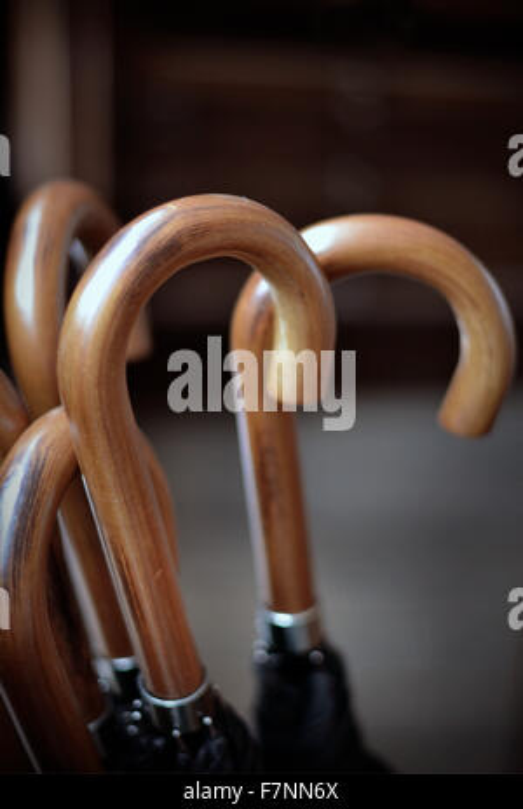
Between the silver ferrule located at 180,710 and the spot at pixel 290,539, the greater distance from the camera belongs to the spot at pixel 290,539.
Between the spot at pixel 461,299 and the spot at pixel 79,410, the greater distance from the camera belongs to the spot at pixel 461,299.
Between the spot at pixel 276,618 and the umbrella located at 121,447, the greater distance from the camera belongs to the spot at pixel 276,618.
